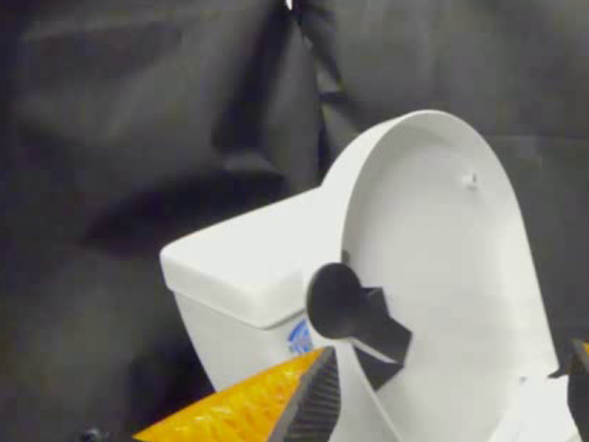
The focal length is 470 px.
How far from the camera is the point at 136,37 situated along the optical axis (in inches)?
17.51

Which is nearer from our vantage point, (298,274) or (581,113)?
(298,274)

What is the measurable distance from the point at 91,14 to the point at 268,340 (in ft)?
1.26

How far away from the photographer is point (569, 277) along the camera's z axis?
0.66 m

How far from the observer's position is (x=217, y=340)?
0.33 meters

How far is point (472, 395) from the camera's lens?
17.28 inches

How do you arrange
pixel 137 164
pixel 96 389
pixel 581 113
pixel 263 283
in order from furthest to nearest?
pixel 581 113 → pixel 137 164 → pixel 96 389 → pixel 263 283

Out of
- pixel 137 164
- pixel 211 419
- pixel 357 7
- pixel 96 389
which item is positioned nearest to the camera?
pixel 211 419

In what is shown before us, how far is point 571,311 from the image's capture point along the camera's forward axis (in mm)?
678

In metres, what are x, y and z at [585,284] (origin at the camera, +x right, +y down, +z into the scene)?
(0.461, 0.132, 0.649)

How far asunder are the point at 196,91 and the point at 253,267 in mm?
303

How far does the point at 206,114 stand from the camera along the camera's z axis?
52.1 cm

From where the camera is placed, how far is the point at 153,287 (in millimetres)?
461

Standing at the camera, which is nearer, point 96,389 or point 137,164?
point 96,389

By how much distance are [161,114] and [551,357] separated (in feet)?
1.87

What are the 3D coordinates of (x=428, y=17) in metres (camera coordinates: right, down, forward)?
(0.185, -0.354, 0.627)

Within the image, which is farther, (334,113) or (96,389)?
(334,113)

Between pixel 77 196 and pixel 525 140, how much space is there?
0.60 meters

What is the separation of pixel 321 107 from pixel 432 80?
17.9 centimetres

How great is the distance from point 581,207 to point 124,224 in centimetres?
62.4

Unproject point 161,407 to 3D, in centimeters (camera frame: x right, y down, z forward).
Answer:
(-16.3, 22.9, 46.5)

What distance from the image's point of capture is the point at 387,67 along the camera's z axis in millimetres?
684

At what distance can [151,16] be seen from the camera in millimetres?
453
